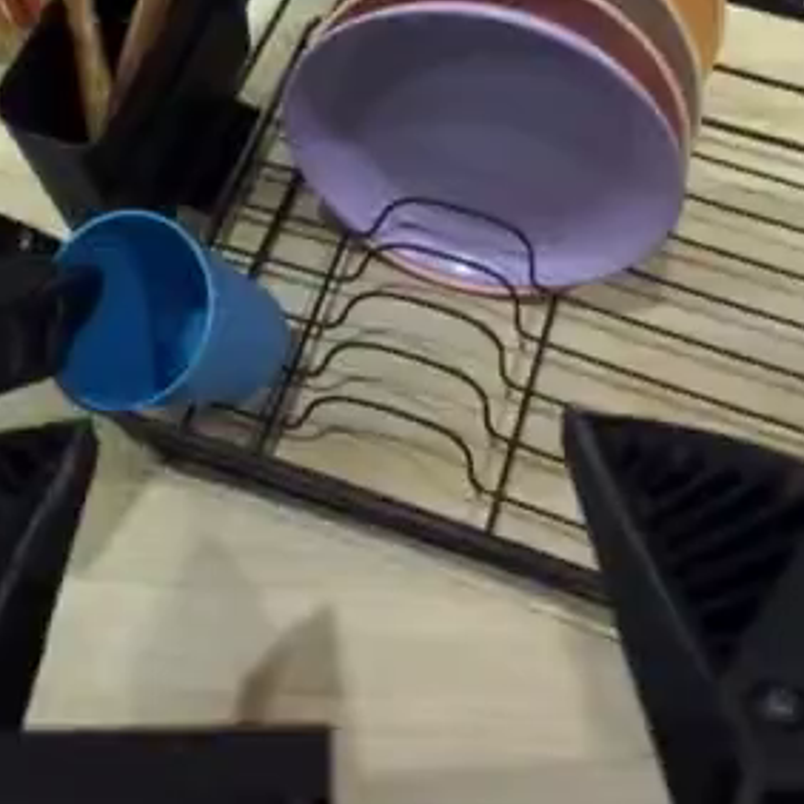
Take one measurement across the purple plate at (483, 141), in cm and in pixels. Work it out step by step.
Physical size ≈ 17.2 cm
Edges: (297, 66), (672, 226)
Size in the image = sqrt((672 - 297)^2 + (226 - 66)^2) = 408 px
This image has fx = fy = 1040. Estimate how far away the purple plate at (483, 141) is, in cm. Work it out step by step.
Depth = focal length * physical size / size in the image = 1040 * 17.2 / 408 = 43.8 cm
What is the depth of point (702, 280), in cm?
53.4
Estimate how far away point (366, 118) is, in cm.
47.5
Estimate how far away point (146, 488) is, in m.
0.49
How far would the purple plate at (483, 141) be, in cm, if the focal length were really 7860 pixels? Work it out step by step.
Depth = focal length * physical size / size in the image = 7860 * 17.2 / 408 = 331.4 cm
